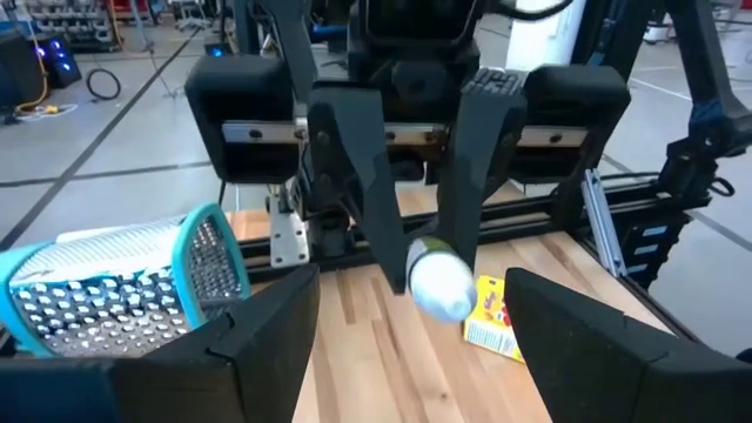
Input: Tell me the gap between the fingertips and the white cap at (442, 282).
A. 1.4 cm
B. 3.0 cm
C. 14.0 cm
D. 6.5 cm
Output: A.
